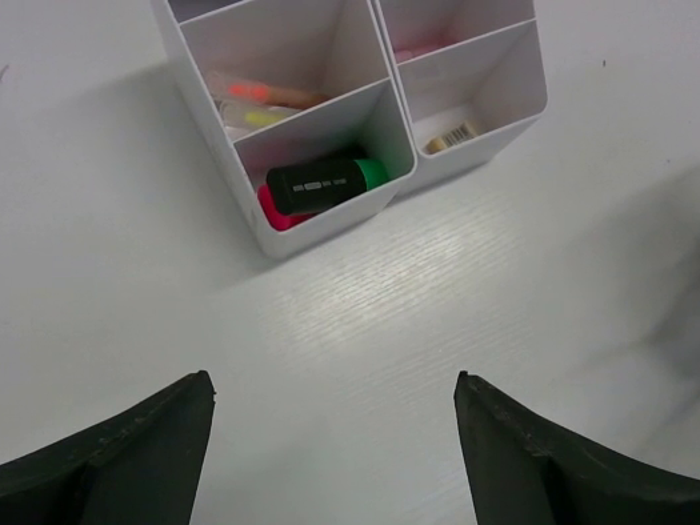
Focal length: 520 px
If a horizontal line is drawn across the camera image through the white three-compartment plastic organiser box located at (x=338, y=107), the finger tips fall below it.
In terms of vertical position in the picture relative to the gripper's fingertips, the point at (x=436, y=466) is further down.
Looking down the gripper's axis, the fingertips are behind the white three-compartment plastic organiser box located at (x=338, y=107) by 18 cm.
